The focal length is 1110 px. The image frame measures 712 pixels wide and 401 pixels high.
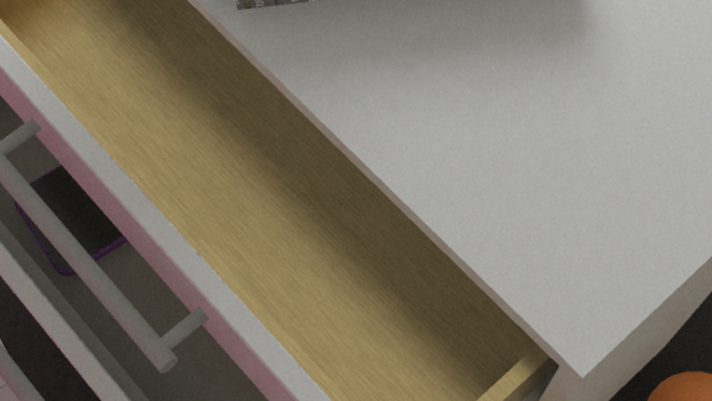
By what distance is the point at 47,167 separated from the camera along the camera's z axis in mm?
737

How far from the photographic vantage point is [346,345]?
58.9cm

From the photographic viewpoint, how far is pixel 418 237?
24.20 inches

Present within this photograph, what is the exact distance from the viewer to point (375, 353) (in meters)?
0.587

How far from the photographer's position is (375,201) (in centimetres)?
62.4

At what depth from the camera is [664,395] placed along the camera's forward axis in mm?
825

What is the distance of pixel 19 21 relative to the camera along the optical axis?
67.3 centimetres

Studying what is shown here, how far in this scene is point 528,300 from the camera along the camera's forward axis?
503 mm

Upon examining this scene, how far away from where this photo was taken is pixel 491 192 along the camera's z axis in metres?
0.525
